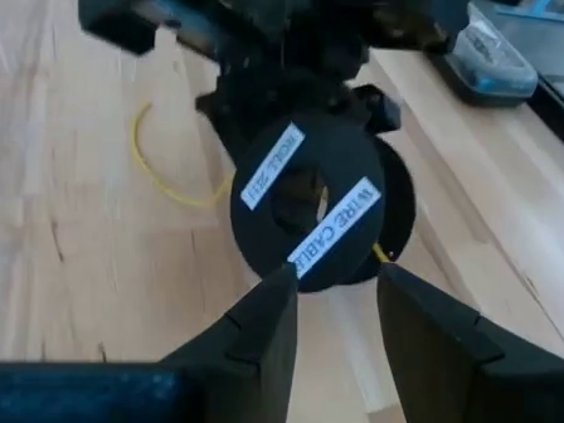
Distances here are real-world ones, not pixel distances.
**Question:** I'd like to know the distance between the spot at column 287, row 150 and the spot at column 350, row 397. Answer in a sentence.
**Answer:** From the spot at column 287, row 150 to the spot at column 350, row 397 it is 4.5 in.

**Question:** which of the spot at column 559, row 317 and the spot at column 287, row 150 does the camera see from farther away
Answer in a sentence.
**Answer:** Seen from the camera, of the spot at column 559, row 317 and the spot at column 287, row 150 the further one is the spot at column 559, row 317.

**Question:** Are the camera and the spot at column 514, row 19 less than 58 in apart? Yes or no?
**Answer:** no

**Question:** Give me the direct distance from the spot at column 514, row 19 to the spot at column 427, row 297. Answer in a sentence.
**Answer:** The distance of the spot at column 514, row 19 from the spot at column 427, row 297 is about 131.4 in.

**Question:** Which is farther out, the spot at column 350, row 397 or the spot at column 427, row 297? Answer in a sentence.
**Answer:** Given the spot at column 350, row 397 and the spot at column 427, row 297, the farther one from the lens is the spot at column 350, row 397.

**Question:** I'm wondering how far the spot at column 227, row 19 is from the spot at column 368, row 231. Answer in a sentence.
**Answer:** The spot at column 368, row 231 and the spot at column 227, row 19 are 3.8 in apart.

